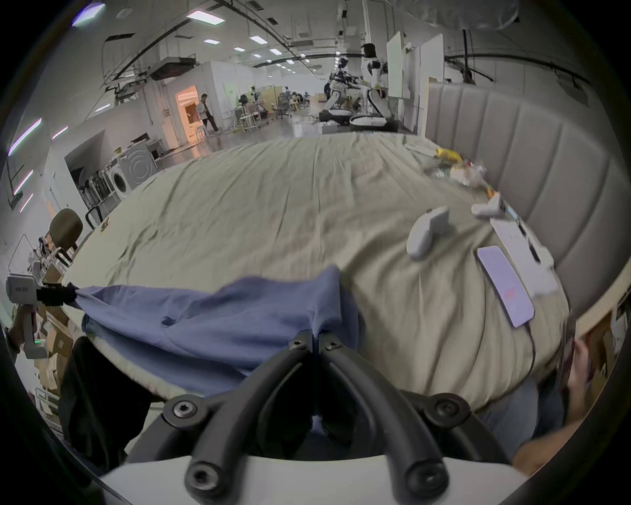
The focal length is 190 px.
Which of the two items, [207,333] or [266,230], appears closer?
[207,333]

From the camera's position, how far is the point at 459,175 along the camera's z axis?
1.430ft

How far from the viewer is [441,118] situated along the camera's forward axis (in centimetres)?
62.0

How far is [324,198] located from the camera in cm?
42.3

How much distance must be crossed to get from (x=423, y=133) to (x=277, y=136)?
10.646ft

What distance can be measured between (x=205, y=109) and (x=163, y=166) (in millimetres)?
3170

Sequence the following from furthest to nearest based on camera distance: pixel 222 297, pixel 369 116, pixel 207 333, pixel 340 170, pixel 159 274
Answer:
pixel 369 116 > pixel 340 170 > pixel 159 274 > pixel 222 297 > pixel 207 333

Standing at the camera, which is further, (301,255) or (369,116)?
(369,116)

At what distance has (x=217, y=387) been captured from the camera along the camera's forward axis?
0.147 m

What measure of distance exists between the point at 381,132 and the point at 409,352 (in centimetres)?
111.8

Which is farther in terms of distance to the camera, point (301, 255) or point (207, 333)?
point (301, 255)

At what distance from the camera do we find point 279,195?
455mm

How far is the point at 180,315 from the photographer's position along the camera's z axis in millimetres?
220

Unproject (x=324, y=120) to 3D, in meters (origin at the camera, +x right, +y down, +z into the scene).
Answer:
(0.178, -2.701, 3.200)

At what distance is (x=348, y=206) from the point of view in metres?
0.396

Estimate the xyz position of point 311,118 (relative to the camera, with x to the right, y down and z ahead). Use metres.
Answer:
(-0.129, -3.918, 4.548)

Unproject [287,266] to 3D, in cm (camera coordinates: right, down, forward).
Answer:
(-4.6, 2.2, 29.6)

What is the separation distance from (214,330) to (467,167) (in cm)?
73.3

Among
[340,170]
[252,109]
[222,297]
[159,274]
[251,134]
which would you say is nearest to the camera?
[222,297]

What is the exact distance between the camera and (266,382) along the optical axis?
0.063 m

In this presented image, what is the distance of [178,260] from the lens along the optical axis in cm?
32.8

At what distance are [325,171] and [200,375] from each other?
1.844 feet

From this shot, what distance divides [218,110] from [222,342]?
7.922 meters
